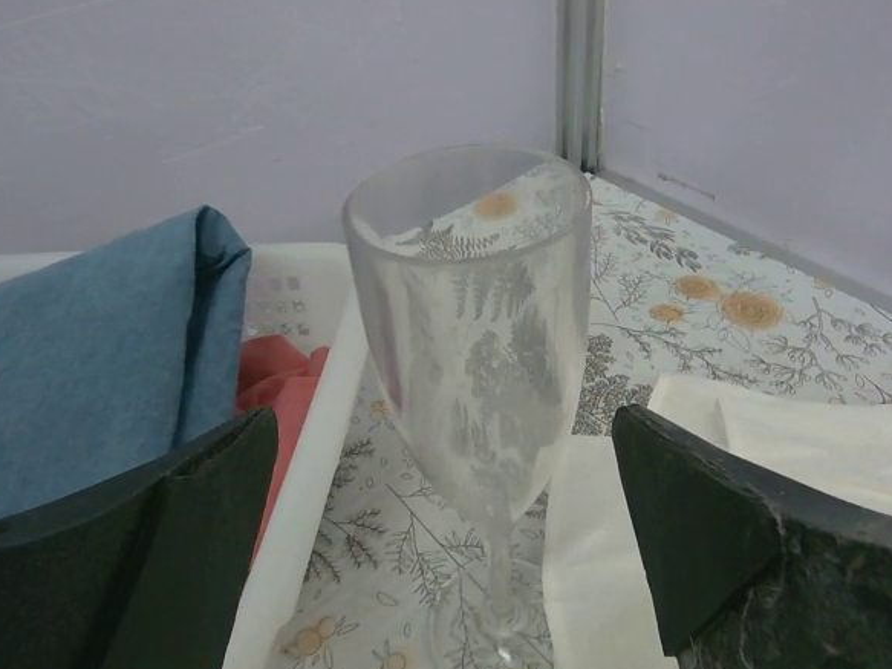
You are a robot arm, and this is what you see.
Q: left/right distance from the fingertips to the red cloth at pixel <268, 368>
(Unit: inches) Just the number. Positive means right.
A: -4
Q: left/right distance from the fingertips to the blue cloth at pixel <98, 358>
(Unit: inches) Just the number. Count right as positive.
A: -6
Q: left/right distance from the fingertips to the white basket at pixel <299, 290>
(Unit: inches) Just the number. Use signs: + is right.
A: -3
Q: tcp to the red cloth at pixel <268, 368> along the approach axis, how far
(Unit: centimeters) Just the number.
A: 11
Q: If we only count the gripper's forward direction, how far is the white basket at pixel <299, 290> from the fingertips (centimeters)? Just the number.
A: 15
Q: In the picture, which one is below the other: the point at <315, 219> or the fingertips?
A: the fingertips
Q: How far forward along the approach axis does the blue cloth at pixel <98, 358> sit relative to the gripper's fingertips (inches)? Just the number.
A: 3
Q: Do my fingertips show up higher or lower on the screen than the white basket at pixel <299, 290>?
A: lower
